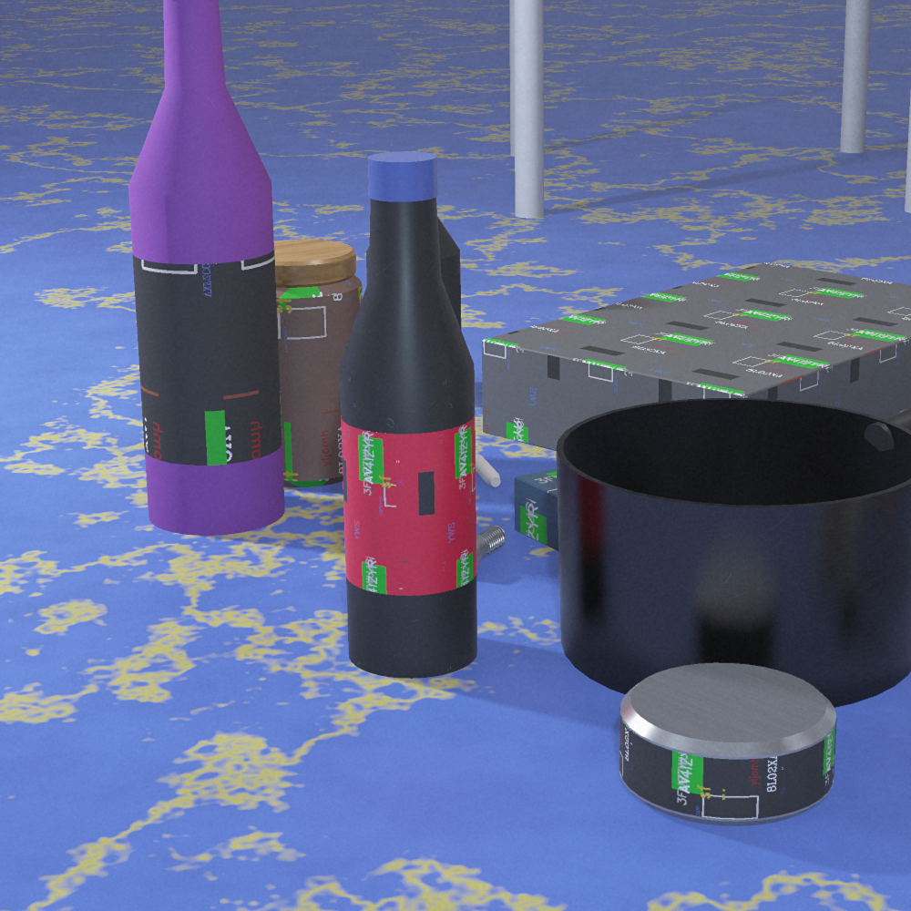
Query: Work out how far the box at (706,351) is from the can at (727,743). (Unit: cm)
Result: 50.0 centimeters.
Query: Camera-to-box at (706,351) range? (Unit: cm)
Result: 124.2 centimeters.
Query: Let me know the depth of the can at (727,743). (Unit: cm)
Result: 77.5 centimeters.
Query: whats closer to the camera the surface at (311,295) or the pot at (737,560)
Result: The pot at (737,560).
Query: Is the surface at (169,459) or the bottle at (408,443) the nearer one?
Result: The bottle at (408,443).
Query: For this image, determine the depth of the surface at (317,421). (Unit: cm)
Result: 117.8 centimeters.
